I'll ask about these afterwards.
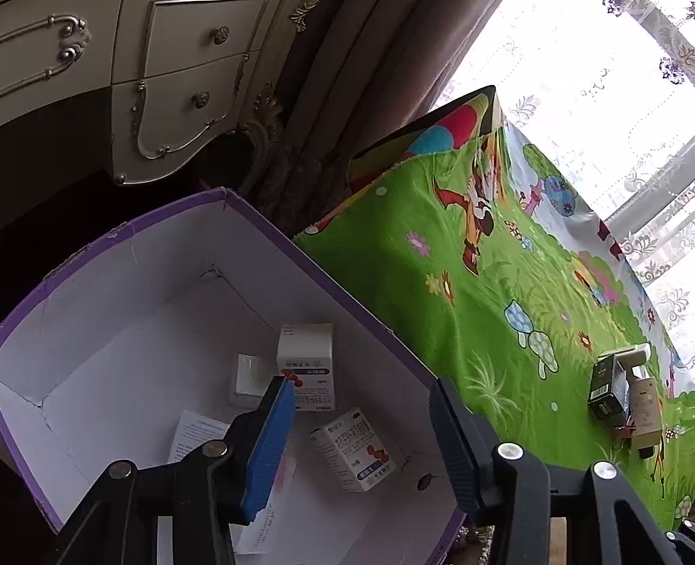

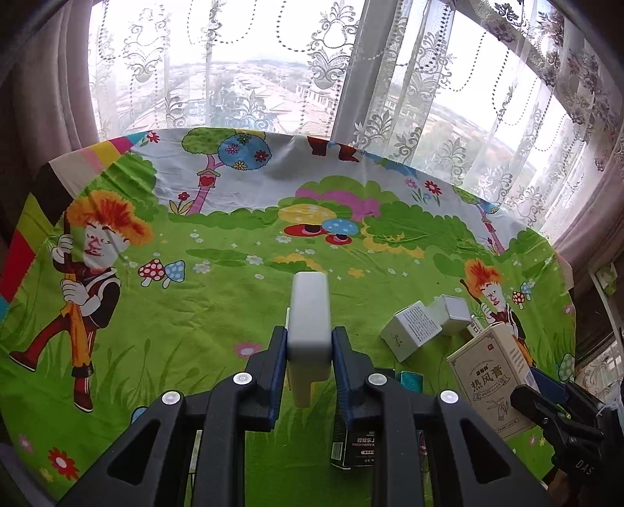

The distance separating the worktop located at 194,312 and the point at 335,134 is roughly 46.0 centimetres.
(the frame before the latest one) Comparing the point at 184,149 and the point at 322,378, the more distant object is the point at 184,149.
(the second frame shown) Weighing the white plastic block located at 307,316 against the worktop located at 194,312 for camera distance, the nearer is the white plastic block.
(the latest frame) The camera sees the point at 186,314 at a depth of 21.7 centimetres.
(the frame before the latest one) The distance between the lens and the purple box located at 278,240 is 25.5 centimetres.
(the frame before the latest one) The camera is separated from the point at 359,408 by 28.4 centimetres.
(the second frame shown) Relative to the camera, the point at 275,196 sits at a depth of 37.8 centimetres.
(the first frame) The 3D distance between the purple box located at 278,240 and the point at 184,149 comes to 36.7 centimetres.
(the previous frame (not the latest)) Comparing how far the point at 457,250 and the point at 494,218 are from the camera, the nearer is the point at 457,250.
